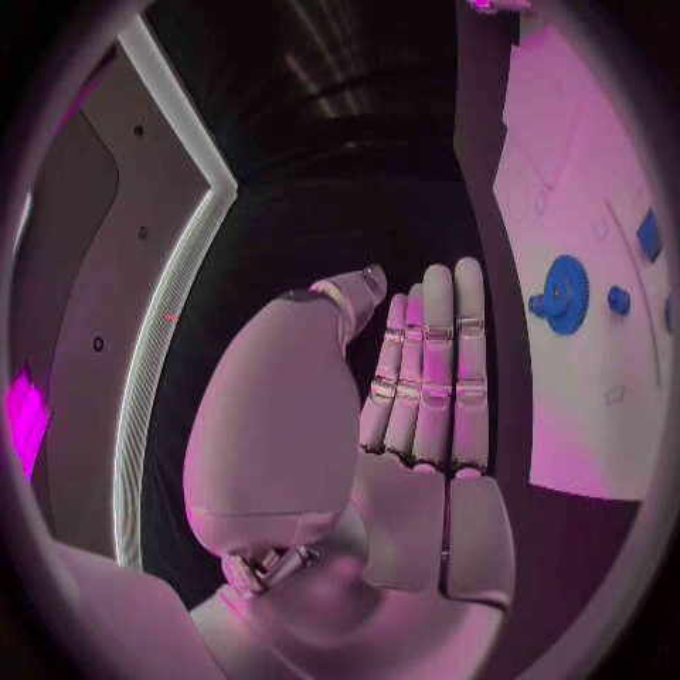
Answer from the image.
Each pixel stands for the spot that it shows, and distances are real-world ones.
Question: Calculate the distance from pixel (308,241) to pixel (187,186).
Answer: 111 cm

Question: Which is closest to the camera between pixel (308,241) and pixel (187,186)?
Answer: pixel (308,241)

Question: i need the depth for pixel (191,265)
Answer: 105 cm

